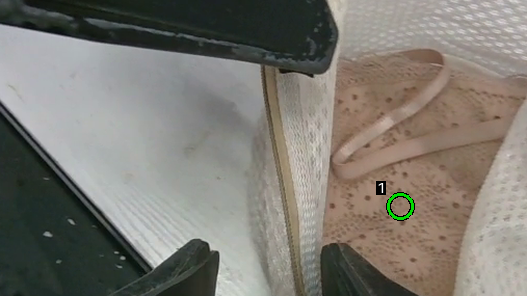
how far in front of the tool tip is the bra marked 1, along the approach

roughly 0.047 metres

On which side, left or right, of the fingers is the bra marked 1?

right

